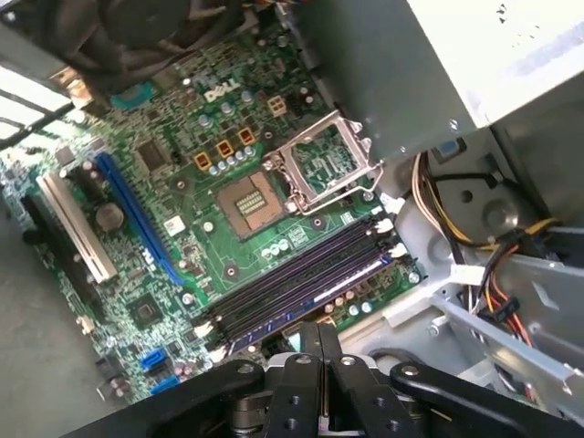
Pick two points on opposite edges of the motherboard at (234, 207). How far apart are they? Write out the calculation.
True size ≈ 25.0 cm
Edges: (60, 291), (367, 144)
Apparent size = √((367 - 60)² + (291 - 144)²) = 340 px
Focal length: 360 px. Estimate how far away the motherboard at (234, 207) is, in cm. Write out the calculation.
Depth = focal length × true size / apparent size = 360 × 25.0 / 340 = 26.5 cm
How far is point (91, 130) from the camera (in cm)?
26.4
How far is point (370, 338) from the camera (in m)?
0.29
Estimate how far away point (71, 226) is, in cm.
25.3
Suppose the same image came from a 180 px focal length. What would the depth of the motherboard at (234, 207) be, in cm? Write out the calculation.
Depth = focal length × true size / apparent size = 180 × 25.0 / 340 = 13.2 cm
